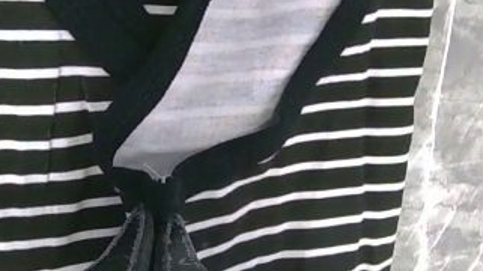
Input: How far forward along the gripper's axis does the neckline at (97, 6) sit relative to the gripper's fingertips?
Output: 1.9 inches
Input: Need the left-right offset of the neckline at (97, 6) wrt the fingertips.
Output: 0.7 inches left
